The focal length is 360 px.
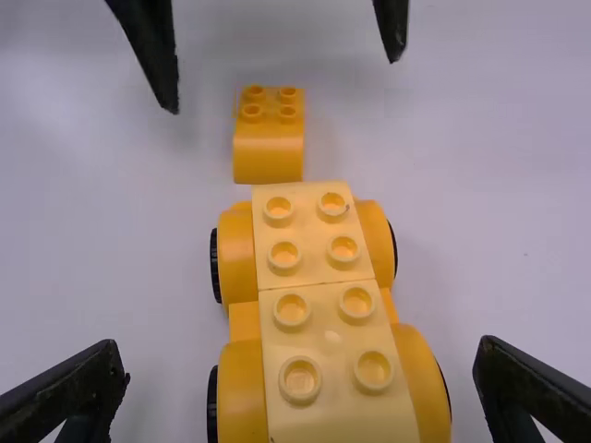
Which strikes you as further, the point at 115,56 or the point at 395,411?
the point at 115,56

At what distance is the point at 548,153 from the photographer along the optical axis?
0.620ft

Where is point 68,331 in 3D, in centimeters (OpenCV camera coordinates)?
(-8.0, 3.7, 12.5)

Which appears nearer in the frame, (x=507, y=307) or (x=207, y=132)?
(x=507, y=307)

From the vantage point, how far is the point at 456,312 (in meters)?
0.133

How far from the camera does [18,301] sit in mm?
132

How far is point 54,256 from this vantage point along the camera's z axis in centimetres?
14.4

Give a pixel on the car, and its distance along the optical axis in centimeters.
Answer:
(319, 315), 9.0 centimeters

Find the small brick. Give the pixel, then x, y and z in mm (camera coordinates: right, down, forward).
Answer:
(269, 138), at (-12, -38, 159)

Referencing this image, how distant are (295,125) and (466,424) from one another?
13.0 cm

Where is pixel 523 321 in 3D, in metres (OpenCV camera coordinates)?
(0.083, 0.035, 0.132)

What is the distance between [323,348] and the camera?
85 mm

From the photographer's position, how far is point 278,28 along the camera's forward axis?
0.269m

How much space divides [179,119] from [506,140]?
17.9 cm

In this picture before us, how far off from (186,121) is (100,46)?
111 mm

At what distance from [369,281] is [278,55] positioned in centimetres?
19.9

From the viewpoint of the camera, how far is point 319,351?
0.085 metres

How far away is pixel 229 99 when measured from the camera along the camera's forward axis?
0.212 meters

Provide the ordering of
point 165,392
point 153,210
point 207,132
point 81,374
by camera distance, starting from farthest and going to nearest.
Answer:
point 207,132 > point 153,210 > point 165,392 > point 81,374
